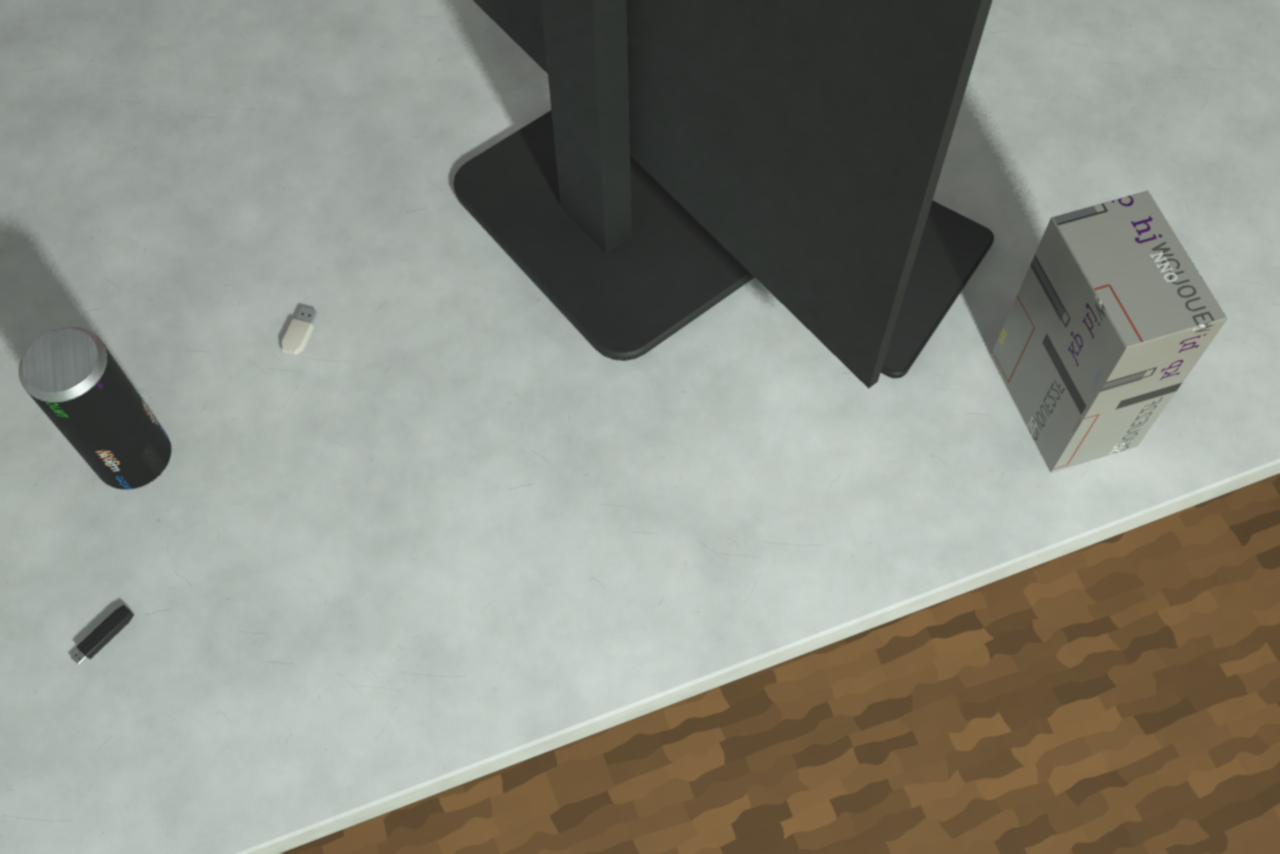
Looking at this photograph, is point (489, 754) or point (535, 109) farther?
point (535, 109)

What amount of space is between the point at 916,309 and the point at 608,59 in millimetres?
301

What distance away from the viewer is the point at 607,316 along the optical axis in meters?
0.97

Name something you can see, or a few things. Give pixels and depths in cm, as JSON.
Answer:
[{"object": "can", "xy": [95, 407], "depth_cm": 82.6}, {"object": "monitor", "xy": [741, 146], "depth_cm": 78.9}]

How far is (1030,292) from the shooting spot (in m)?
0.88

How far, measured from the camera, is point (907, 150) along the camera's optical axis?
0.66 m

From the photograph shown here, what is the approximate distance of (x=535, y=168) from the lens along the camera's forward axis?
103.7 cm

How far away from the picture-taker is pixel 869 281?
760 millimetres

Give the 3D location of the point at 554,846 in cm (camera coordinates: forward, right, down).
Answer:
(164.1, -10.5, 51.3)

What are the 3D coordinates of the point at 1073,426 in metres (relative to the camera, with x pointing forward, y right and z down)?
(0.869, 0.281, 0.000)

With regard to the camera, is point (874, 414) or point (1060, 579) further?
point (1060, 579)

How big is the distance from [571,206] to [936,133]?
16.46 inches

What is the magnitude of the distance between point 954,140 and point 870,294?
0.35 metres

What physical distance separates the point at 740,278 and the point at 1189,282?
31.8 cm

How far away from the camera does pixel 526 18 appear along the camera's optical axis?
93.4cm

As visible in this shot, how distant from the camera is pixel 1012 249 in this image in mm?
1010

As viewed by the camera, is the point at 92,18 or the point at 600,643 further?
the point at 92,18

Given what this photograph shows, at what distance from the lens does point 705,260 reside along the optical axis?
99.6 centimetres
